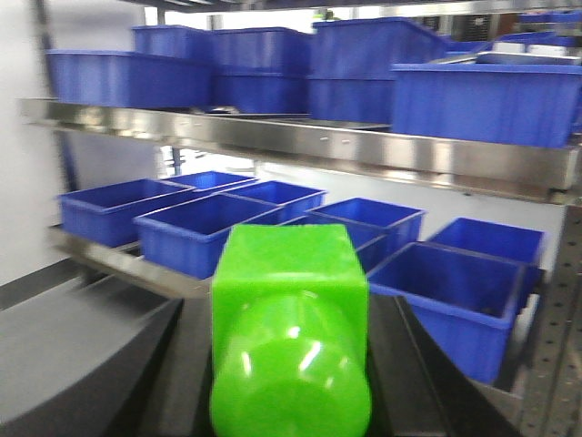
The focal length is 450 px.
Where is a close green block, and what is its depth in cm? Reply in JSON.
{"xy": [291, 338], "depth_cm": 8.2}
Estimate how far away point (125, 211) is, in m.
1.847
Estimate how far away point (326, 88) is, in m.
1.353
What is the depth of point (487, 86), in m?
0.903
